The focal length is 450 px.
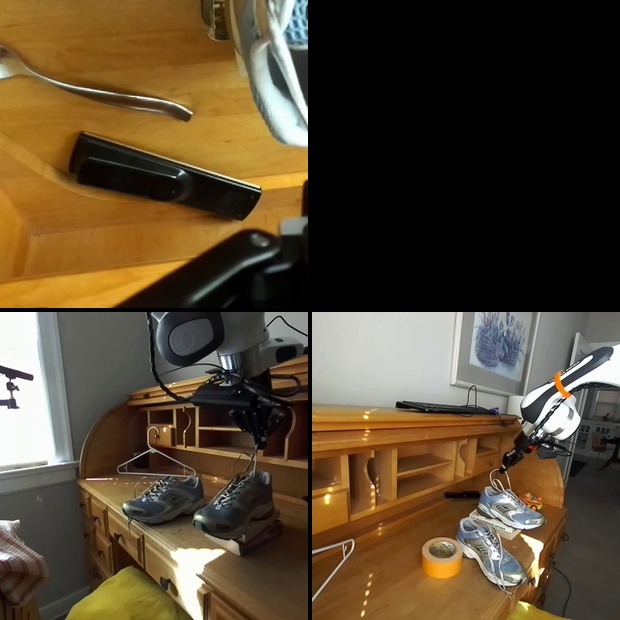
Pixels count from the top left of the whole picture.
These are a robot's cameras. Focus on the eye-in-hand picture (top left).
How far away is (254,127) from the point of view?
438 mm

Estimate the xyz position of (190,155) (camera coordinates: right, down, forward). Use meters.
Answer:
(0.039, 0.001, 0.469)

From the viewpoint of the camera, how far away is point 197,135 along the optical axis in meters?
0.447

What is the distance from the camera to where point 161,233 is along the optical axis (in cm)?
52.3

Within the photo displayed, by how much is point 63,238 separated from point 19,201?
2.80 inches

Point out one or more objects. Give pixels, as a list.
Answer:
- white-grey shoelace (299,99)

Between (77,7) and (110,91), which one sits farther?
(110,91)

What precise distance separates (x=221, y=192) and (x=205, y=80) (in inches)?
5.16

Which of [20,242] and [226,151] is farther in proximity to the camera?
[20,242]

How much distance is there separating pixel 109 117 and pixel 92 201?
111mm

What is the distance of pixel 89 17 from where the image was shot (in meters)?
0.355

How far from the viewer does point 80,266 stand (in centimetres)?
51.5

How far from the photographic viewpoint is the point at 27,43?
1.229 feet

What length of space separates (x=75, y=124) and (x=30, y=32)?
98mm

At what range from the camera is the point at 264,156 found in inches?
18.45

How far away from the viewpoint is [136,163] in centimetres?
44.5

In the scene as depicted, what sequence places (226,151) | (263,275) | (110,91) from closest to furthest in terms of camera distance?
(263,275), (110,91), (226,151)

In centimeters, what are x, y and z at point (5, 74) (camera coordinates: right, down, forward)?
(-11.3, -6.2, 38.6)
